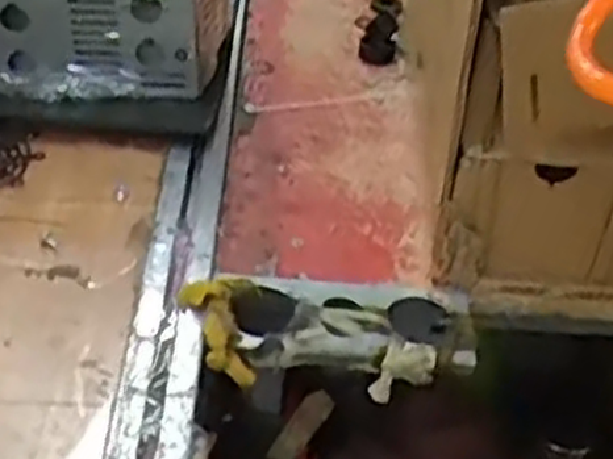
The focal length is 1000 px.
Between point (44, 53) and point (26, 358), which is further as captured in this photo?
point (44, 53)

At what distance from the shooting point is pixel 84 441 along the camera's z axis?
473 mm

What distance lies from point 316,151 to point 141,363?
23.4 cm

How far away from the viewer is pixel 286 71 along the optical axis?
76.7cm

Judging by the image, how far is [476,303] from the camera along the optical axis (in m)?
0.60

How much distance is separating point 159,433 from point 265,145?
260 millimetres

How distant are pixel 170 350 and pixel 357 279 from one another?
0.404 ft

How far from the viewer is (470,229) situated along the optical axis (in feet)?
1.82

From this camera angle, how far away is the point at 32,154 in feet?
2.12

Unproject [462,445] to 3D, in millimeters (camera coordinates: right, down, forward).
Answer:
(128, 178, 822)

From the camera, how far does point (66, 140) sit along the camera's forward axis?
0.66 meters

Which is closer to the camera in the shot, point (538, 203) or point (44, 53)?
point (538, 203)

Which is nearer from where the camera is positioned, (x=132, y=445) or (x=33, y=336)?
(x=132, y=445)

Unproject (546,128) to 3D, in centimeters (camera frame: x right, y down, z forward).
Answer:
(12.5, -5.2, 51.7)

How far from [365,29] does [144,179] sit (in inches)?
10.54

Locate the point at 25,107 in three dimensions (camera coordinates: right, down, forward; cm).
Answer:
(-18.9, -8.2, 67.6)

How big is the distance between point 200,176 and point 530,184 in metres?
0.21

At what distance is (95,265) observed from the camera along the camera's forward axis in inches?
22.41

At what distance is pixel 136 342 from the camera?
20.45 inches

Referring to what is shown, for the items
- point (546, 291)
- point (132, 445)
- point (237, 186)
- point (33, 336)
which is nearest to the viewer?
point (132, 445)

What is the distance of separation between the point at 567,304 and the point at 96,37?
34.8 centimetres

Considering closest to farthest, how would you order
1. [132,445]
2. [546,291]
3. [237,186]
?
1. [132,445]
2. [546,291]
3. [237,186]

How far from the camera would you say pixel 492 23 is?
0.48 metres
